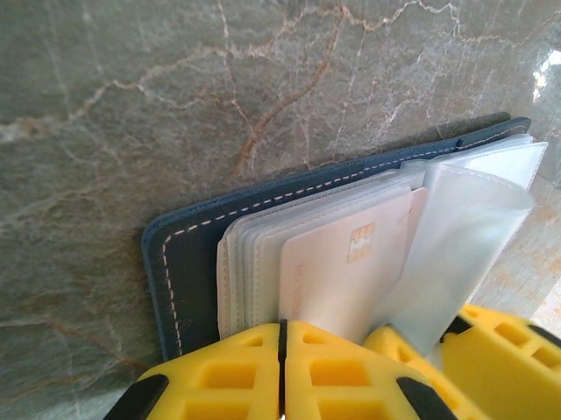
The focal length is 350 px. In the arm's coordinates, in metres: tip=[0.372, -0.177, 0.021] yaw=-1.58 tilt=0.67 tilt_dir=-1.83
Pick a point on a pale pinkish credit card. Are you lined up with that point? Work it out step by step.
Pale pinkish credit card: at (351, 262)
Spot straight below the gripper: (259, 315)
Offset right in the image ≈ 0.024 m
Offset up in the image ≈ 0.015 m
Image right, in the arm's axes = (cos(yaw), sin(yaw)) = (cos(-1.58), sin(-1.58)) = (-0.009, -1.000)
Image up, in the arm's axes = (-sin(yaw), cos(yaw)) = (1.000, -0.009)
Move = offset right * image right + offset up * image up = 0.024 * (-0.009, -1.000) + 0.015 * (1.000, -0.009) = (0.015, -0.024) m
New position = tip + move = (0.372, -0.177) + (0.015, -0.024) = (0.387, -0.201) m
Distance to move = sqrt(0.015^2 + (-0.024)^2) = 0.028 m
Lined up (within 0.02 m)? 0.028 >= 0.02, so no
